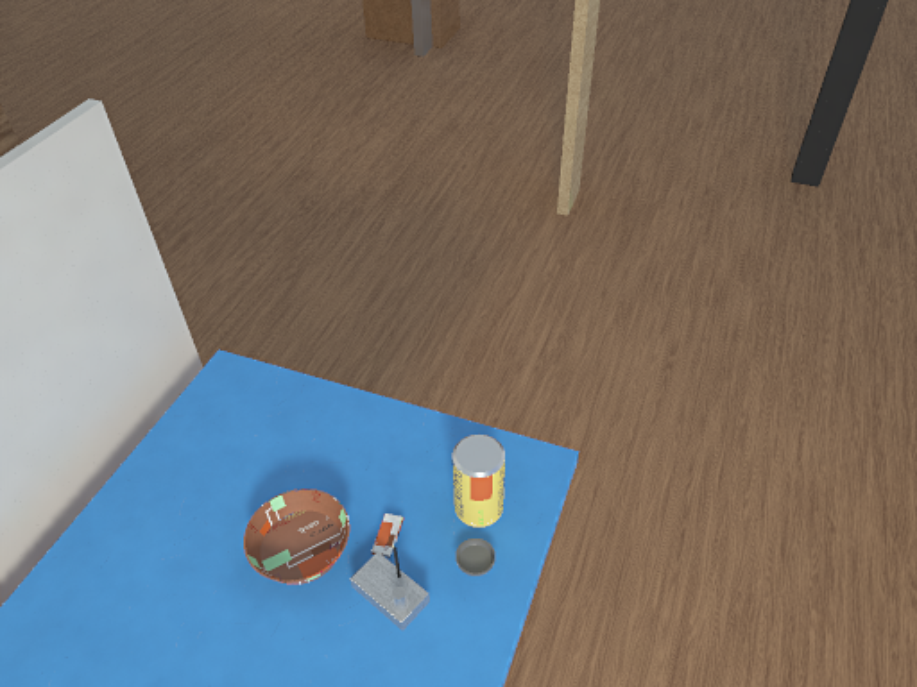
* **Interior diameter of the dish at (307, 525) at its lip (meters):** 0.13 m
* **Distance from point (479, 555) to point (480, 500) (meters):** 0.08 m
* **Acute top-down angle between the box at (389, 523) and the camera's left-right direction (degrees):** 76°
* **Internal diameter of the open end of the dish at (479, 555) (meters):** 0.05 m
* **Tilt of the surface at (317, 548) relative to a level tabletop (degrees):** 0°
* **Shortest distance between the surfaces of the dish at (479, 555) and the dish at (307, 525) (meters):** 0.14 m
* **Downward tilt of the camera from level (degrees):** 45°
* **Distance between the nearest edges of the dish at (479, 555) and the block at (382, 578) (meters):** 0.05 m
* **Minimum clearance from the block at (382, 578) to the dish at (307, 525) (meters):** 0.03 m
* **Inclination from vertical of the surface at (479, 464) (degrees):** 87°
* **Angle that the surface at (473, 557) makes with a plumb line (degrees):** 89°
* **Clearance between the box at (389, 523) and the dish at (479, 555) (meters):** 0.08 m
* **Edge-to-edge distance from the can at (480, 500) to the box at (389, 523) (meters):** 0.07 m
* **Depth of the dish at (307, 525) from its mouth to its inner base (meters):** 0.03 m
